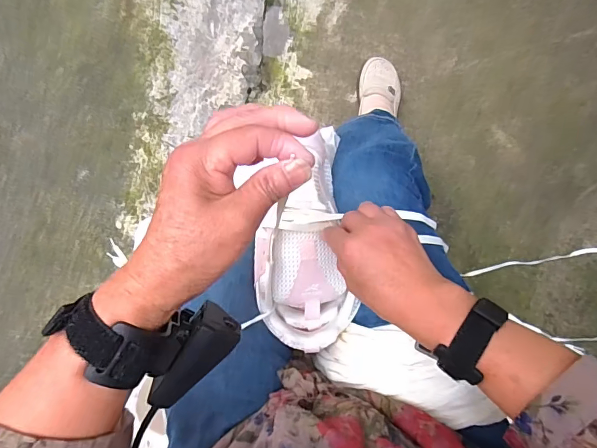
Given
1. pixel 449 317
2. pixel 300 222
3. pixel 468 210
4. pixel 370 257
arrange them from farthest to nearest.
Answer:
1. pixel 468 210
2. pixel 300 222
3. pixel 370 257
4. pixel 449 317

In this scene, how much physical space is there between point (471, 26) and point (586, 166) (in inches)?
15.14

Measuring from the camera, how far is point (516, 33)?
2.915 ft

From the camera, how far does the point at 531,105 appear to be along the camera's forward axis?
0.880 metres

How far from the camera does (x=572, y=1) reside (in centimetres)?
90.1

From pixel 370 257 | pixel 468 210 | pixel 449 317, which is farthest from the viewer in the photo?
pixel 468 210

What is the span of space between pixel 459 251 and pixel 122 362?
767mm

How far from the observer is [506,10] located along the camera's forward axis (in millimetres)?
891

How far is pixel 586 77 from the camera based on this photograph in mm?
894

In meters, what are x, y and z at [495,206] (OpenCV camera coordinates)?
(0.414, -0.037, 0.872)

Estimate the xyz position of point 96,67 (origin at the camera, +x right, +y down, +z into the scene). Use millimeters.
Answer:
(-458, -355, 945)

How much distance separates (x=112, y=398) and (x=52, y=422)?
0.097 feet

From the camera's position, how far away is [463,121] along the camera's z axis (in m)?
0.887

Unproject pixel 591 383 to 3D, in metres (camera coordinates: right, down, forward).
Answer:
(0.175, 0.096, 0.249)

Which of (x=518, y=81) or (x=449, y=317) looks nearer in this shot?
(x=449, y=317)

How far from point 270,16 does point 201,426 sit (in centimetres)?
83.2

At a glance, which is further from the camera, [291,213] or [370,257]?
[291,213]

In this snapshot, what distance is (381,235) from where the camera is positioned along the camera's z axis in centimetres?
34.0

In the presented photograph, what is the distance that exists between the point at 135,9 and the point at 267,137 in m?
0.908

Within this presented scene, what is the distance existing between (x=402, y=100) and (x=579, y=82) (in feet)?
1.225

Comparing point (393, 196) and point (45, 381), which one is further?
point (393, 196)

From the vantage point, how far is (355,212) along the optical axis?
1.253ft

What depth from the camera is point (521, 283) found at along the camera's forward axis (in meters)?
0.856
